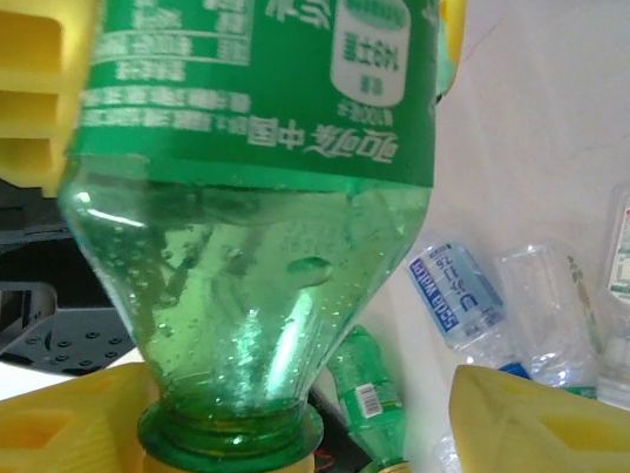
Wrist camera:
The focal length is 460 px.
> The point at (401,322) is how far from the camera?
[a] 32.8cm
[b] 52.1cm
[b]
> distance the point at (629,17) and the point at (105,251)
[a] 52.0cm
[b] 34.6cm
[a]
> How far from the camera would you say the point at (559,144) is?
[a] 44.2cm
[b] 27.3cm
[a]
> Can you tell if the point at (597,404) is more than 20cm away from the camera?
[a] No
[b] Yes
[a]
